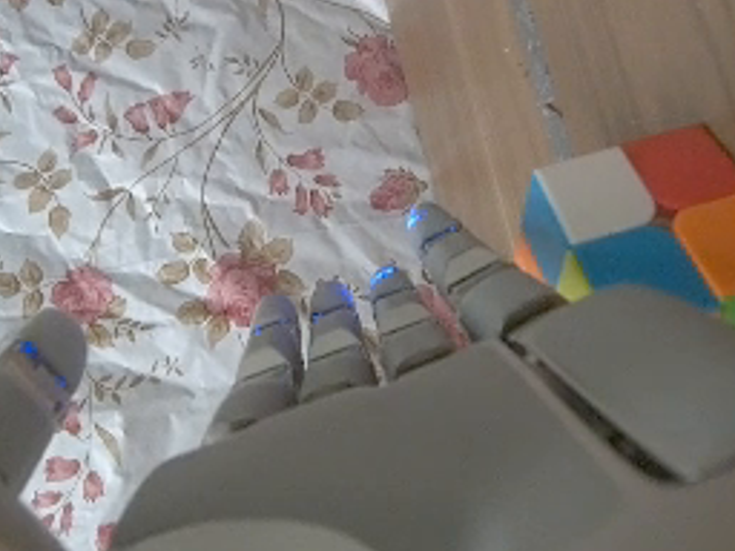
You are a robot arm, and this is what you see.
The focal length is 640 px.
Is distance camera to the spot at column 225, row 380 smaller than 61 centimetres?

Yes

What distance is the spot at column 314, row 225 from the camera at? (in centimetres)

50.5 centimetres

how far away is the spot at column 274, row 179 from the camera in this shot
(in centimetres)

50.4 centimetres

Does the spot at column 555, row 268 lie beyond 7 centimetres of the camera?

Yes

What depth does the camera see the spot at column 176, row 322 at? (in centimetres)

47.9 centimetres

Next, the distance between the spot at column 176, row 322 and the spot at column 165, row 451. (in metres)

0.087 metres

